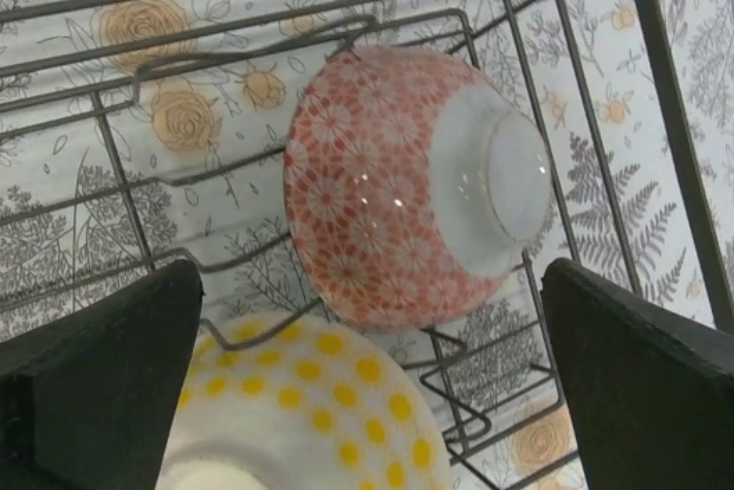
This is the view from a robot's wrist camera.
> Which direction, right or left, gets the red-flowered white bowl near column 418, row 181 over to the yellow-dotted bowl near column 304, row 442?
left
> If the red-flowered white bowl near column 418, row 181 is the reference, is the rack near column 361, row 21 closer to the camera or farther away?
farther
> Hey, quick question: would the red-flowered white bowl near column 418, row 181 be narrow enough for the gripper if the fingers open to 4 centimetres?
No.
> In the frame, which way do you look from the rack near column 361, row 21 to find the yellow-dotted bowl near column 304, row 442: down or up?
down
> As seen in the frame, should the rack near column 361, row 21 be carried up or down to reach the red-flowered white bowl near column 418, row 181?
down
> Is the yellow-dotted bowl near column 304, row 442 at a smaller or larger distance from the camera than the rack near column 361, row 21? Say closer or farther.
closer
